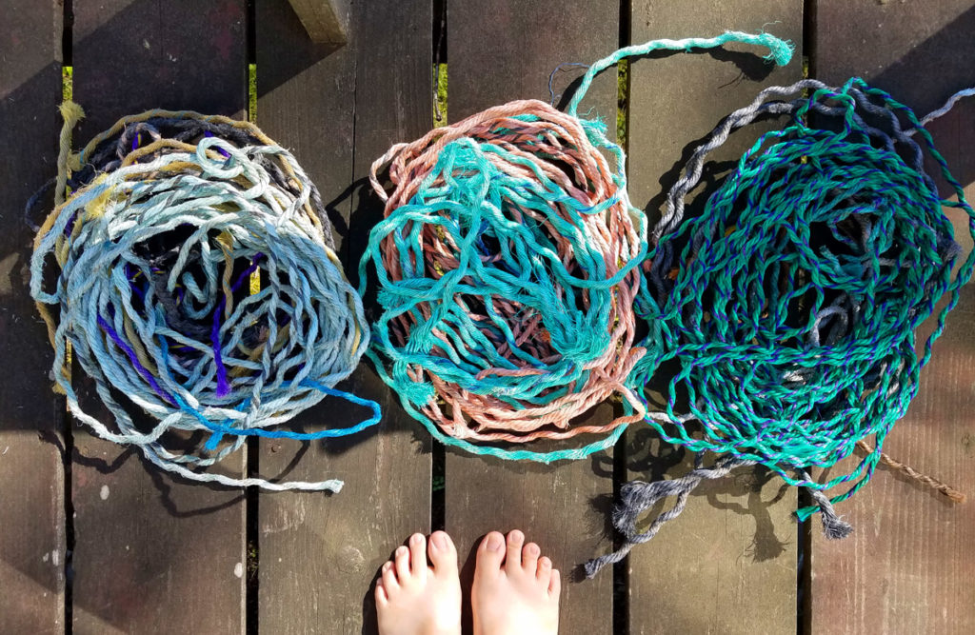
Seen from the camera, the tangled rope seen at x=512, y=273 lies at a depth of 69.4 cm.
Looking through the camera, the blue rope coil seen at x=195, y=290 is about 67.2 cm away.
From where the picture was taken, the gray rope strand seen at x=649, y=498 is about 72.1 cm away.
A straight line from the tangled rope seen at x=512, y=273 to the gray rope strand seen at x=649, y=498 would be 24.8 cm long.
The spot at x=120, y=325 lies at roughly 67.2 cm from the camera.
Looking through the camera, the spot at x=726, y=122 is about 70.6 cm away.
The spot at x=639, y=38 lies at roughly 72.2 cm from the camera.
